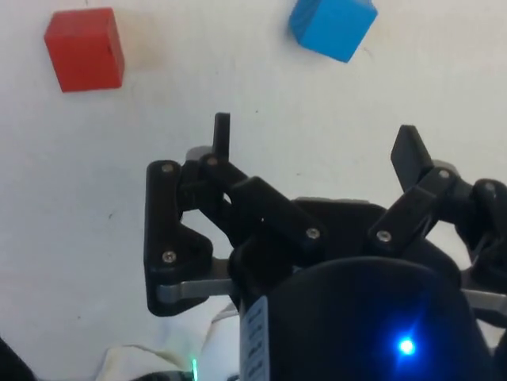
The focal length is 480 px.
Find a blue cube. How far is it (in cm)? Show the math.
Location: (333, 28)
Opposite edges: (289, 31), (367, 31)
Size in pixels = 367 - 289 = 78 px
Real size: about 6.7 cm
Distance from the camera = focal length * real size / size in pixels = 480 * 6.7 / 78 = 41.2 cm
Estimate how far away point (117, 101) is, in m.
0.474
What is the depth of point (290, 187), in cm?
57.9
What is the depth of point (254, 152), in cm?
53.7
